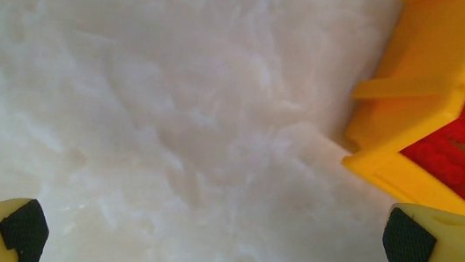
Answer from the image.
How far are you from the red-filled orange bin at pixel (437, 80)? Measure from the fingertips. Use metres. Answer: About 0.159 metres straight-line.
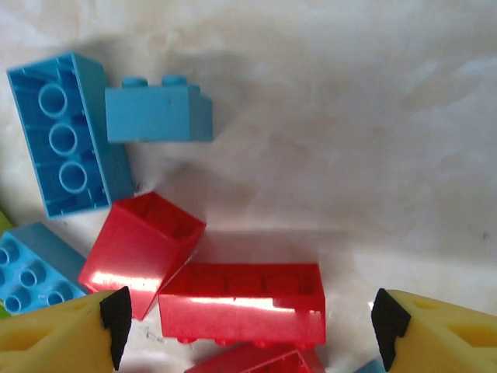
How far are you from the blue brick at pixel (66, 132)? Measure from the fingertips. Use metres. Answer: About 0.104 metres straight-line.
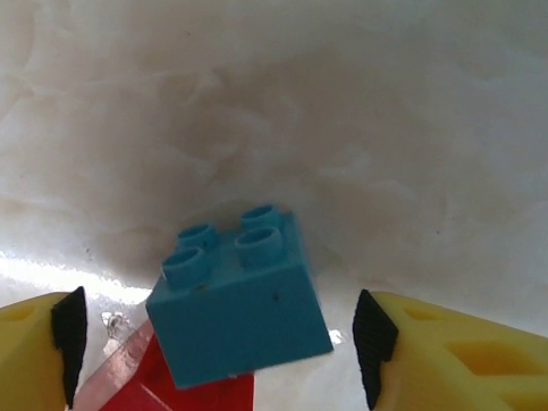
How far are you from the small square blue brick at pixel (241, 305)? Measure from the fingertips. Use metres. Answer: About 0.014 metres straight-line.
